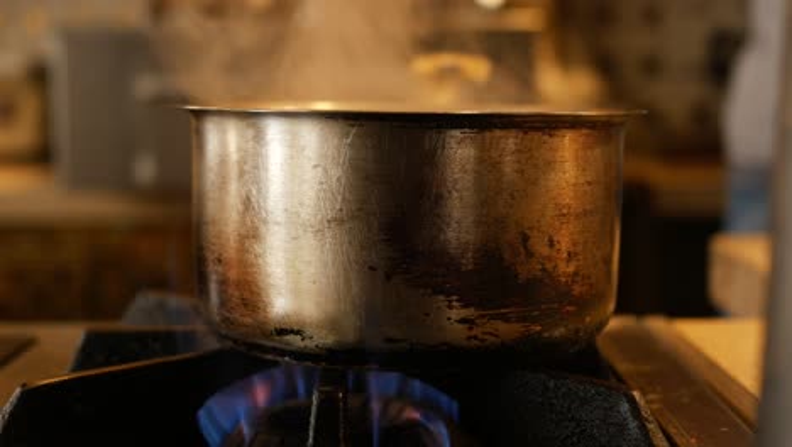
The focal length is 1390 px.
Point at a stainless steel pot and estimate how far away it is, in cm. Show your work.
Location: (407, 229)
Endpoints: (197, 226), (616, 232)
Apparent span = √((616 − 197)² + (232 − 226)²) = 419 px
Actual span ≈ 19.5 cm
Depth = focal length × actual span / apparent span = 1390 × 19.5 / 419 = 64.7 cm
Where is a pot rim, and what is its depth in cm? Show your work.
Location: (418, 109)
Endpoints: (178, 105), (645, 112)
Apparent span = √((645 − 178)² + (112 − 105)²) = 467 px
Actual span ≈ 22.0 cm
Depth = focal length × actual span / apparent span = 1390 × 22.0 / 467 = 65.5 cm
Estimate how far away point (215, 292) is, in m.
0.690
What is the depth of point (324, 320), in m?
0.647
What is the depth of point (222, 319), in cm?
68.8
